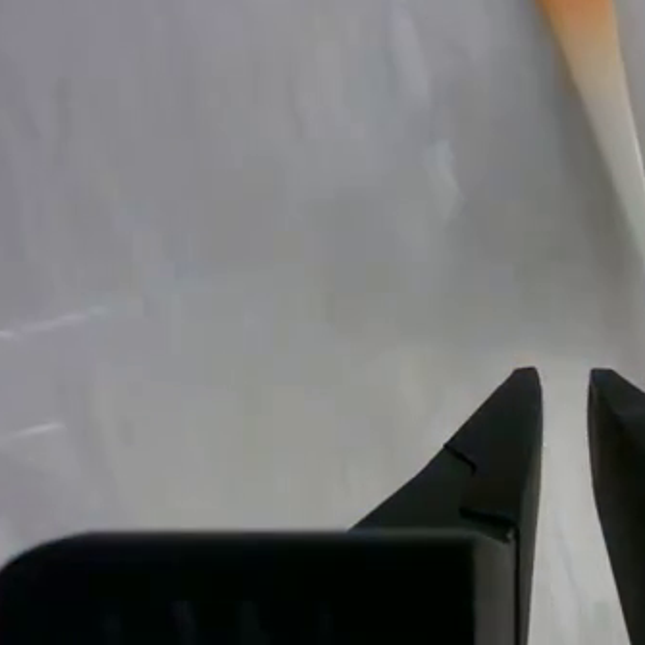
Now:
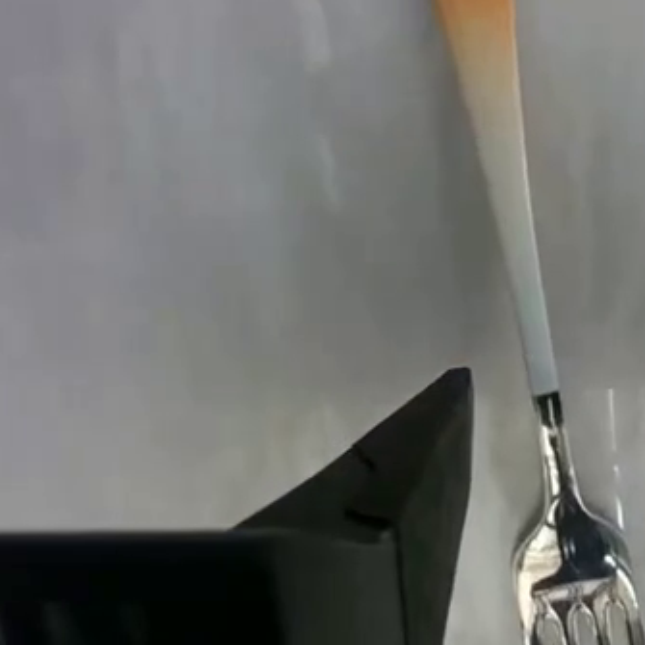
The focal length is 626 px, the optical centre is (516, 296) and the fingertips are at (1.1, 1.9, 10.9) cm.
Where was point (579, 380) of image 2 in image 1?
out of view
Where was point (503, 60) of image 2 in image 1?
[613, 67]
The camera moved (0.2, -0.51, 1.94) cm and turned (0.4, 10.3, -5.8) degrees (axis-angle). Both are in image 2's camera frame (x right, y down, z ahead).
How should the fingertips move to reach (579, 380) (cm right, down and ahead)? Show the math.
Match in image 1: out of view, so can't triangulate
Depth by eye ≈ 12.3 cm
Right of the camera = (x - centre x) · depth / focal length = (579 - 516) · 12.3 / 626 = 1.2 cm
Down from the camera = (y - centre y) · depth / focal length = (380 - 296) · 12.3 / 626 = 1.7 cm
From the fingertips = (right, down, depth) - fingertips = (1.2, 1.7, 12.3) - (1.1, 1.9, 10.9) = (0.1, -0.2, 1.4) cm
Between the fingers? maybe
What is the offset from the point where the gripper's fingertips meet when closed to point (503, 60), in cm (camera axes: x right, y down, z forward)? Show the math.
Match in image 1: (613, 67)
Lens distortion: small, but the shift is too small to rely on once the turn is undone
Depth by eye ≈ 10.7 cm
Right of the camera = (x - centre x) · depth / focal length = (503 - 516) · 10.7 / 626 = -0.2 cm
Down from the camera = (y - centre y) · depth / focal length = (60 - 296) · 10.7 / 626 = -4.0 cm
From the fingertips = (right, down, depth) - fingertips = (-0.2, -4.0, 10.7) - (1.1, 1.9, 10.9) = (-1.3, -5.9, -0.2) cm
Between the fingers? no
